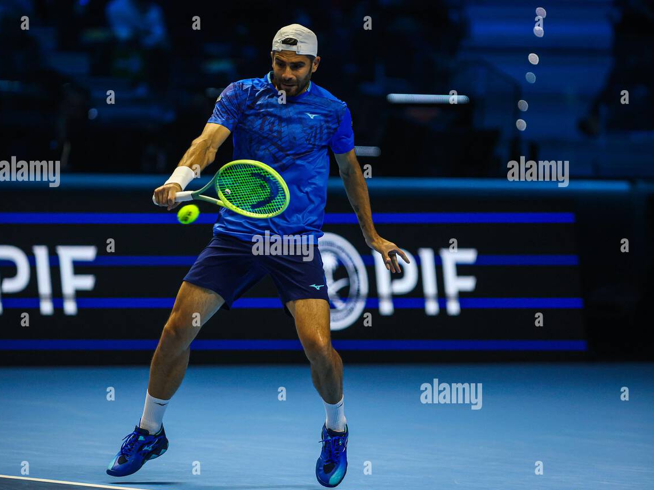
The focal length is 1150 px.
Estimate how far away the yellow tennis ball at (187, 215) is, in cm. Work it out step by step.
Edges: (177, 214), (199, 214)
Actual size ≈ 9.1 cm
Size in pixels = 199 − 177 = 22 px
Distance from the camera = focal length × actual size ÷ size in pixels = 1150 × 9.1 ÷ 22 = 475.7 cm
